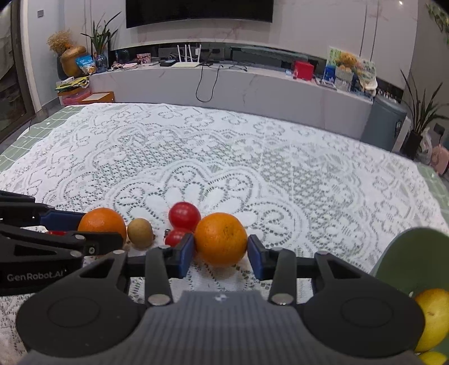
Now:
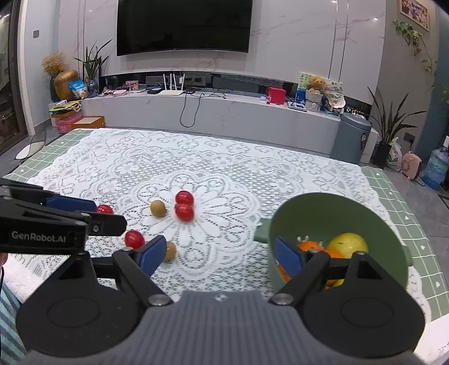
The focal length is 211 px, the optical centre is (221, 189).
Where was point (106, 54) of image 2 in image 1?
[115, 27]
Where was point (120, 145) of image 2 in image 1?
[109, 124]
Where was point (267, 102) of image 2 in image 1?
[293, 76]
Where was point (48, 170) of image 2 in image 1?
[22, 161]
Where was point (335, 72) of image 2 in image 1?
[366, 50]
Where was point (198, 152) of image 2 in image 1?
[212, 132]
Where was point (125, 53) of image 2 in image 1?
[135, 24]
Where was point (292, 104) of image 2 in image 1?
[320, 81]
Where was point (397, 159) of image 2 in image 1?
[427, 151]
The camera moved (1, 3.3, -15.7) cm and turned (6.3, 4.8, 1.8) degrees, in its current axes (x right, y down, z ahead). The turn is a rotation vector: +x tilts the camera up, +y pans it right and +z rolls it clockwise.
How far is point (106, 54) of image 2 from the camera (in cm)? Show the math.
Same point in image 1: (115, 27)
Lens distortion: too large to triangulate
Depth by eye ≈ 155.6 cm
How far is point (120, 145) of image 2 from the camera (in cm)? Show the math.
Same point in image 1: (109, 124)
Lens distortion: too large to triangulate
Depth by eye ≈ 54.3 cm
